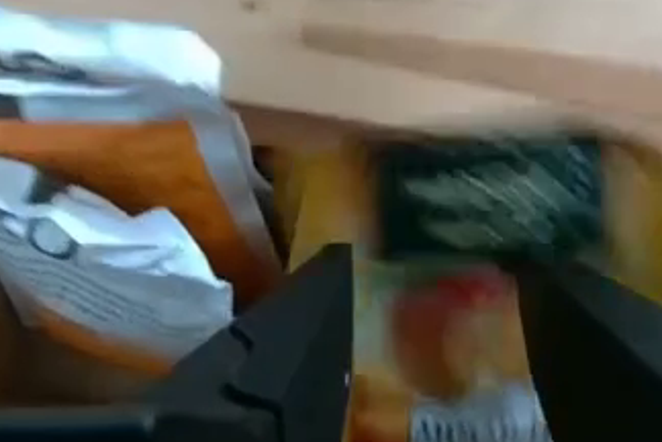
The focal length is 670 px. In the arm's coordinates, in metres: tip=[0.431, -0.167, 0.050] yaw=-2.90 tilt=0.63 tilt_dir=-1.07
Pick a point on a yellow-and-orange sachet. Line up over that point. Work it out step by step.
Yellow-and-orange sachet: at (485, 295)
Going straight down, the gripper lands at: (444, 269)
Error right in the picture ~ 0.006 m
Error up in the picture ~ -0.005 m
Picture right, in the arm's axes = (cos(yaw), sin(yaw)) = (cos(-2.90), sin(-2.90)) = (-0.971, -0.239)
Picture up, in the arm's axes = (-sin(yaw), cos(yaw)) = (0.239, -0.971)
Move = error right * picture right + error up * picture up = 0.006 * (-0.971, -0.239) + (-0.005) * (0.239, -0.971) = (-0.007, 0.003) m
Target = tip + move = (0.431, -0.167) + (-0.007, 0.003) = (0.424, -0.164) m
Length of the move = sqrt((-0.007)**2 + 0.003**2) = 0.008 m
Already lined up (within 0.02 m)? 0.008 < 0.02, so yes
